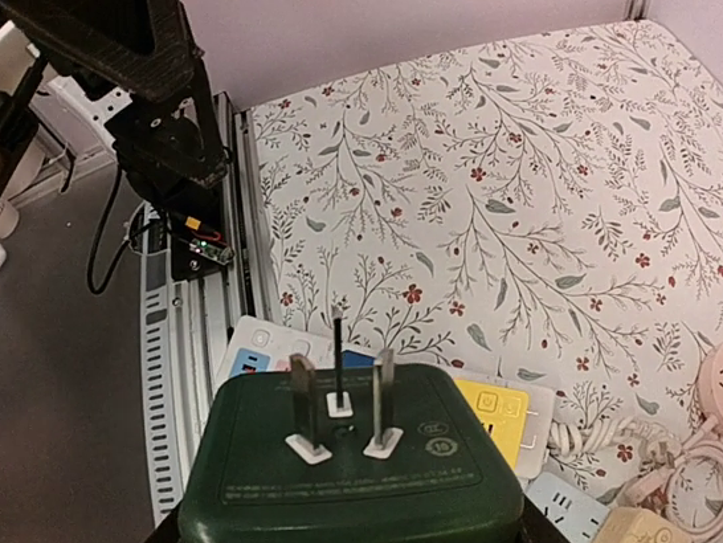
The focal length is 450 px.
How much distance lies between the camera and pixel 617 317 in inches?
15.45

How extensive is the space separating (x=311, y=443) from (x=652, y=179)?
53.5 centimetres

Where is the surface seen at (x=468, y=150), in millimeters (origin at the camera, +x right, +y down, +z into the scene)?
(126, -142, 510)

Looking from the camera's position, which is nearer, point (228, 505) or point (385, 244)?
point (228, 505)

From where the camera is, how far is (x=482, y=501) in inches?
2.48

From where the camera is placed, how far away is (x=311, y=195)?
517 millimetres

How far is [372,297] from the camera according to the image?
44.7 centimetres

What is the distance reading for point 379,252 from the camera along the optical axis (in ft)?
1.536

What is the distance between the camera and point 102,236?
0.550m

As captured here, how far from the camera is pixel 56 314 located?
0.507 metres

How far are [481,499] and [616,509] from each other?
326 millimetres

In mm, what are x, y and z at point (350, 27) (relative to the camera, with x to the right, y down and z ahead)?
(-14, -354, 591)

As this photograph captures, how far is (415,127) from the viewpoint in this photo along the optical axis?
539 mm

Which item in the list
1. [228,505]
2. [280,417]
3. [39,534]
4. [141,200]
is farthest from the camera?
[141,200]

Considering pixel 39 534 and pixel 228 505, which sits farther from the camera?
pixel 39 534

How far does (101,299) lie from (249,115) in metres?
0.323

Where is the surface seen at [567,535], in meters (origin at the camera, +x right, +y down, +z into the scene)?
(0.166, 0.211, 0.294)

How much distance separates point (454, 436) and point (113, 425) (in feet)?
1.548

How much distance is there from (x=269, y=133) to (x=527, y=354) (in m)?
0.423

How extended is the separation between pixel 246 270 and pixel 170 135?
28.1 centimetres

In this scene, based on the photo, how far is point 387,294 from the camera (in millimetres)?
445

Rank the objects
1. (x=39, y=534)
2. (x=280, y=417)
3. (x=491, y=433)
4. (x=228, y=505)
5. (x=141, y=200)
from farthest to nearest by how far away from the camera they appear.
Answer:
1. (x=141, y=200)
2. (x=39, y=534)
3. (x=491, y=433)
4. (x=280, y=417)
5. (x=228, y=505)

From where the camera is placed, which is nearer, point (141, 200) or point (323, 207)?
point (323, 207)
